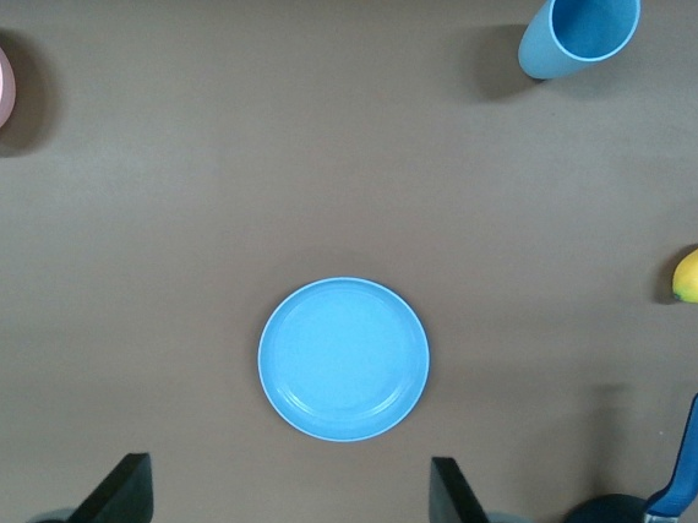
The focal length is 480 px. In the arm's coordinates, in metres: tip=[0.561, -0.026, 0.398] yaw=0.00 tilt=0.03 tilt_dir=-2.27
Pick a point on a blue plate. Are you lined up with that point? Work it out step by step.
Blue plate: pixel (343, 352)
Going straight down, the gripper lands at: (321, 299)
Gap right in the image ≈ 0.026 m
Gap up in the image ≈ -0.064 m
Image right, in the arm's axes = (cos(yaw), sin(yaw)) = (cos(0.00), sin(0.00)) = (1.000, 0.000)
Image up, in the arm's axes = (-sin(yaw), cos(yaw)) = (0.000, 1.000)
Move = gap right * image right + gap up * image up = 0.026 * (1.000, 0.000) + (-0.064) * (0.000, 1.000) = (0.026, -0.064) m
New position = tip + move = (0.561, -0.026) + (0.026, -0.064) = (0.587, -0.090) m
Length of the move = sqrt(0.026^2 + (-0.064)^2) = 0.069 m
Lined up (within 0.02 m)? 0.069 >= 0.02, so no
